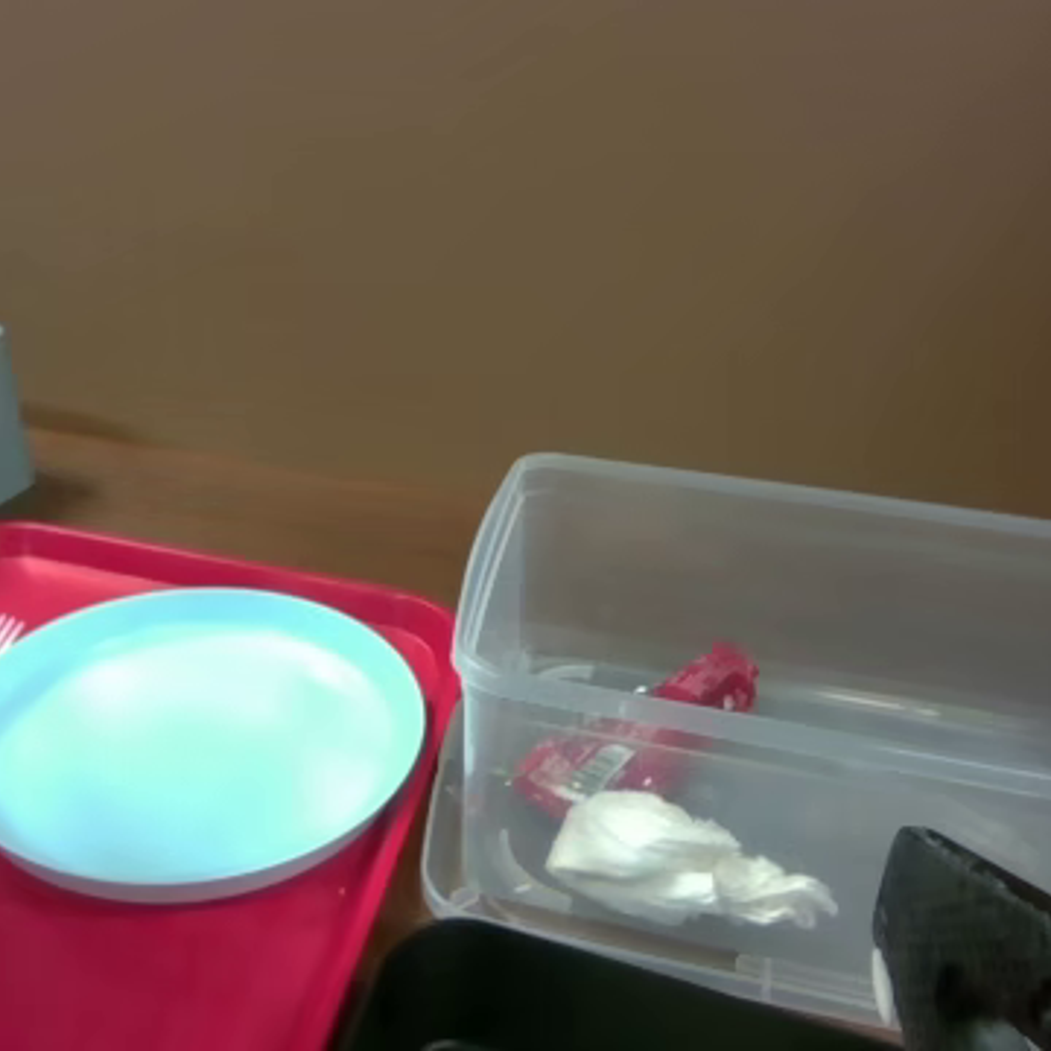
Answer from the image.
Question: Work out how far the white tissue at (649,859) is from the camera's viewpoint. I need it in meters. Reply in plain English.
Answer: From the viewpoint of this photo, the white tissue at (649,859) is 0.295 meters away.

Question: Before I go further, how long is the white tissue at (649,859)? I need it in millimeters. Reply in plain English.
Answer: Along its longest axis, the white tissue at (649,859) measures 71 millimeters.

